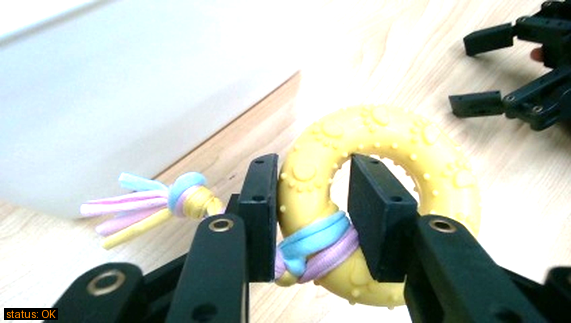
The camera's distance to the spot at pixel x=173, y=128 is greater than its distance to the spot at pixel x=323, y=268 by 3.9 inches.
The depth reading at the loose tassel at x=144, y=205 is 4.9 inches.
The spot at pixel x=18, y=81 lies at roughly 3.9 inches from the camera.
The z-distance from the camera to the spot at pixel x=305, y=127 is 10.1 inches.
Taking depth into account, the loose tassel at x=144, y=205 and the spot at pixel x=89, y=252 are 4.6 inches apart.
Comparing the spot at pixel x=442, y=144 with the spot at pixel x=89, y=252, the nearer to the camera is the spot at pixel x=442, y=144.
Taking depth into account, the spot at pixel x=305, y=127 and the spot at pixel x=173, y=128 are 4.5 inches apart.
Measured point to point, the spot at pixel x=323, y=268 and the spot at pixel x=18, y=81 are 4.7 inches apart.
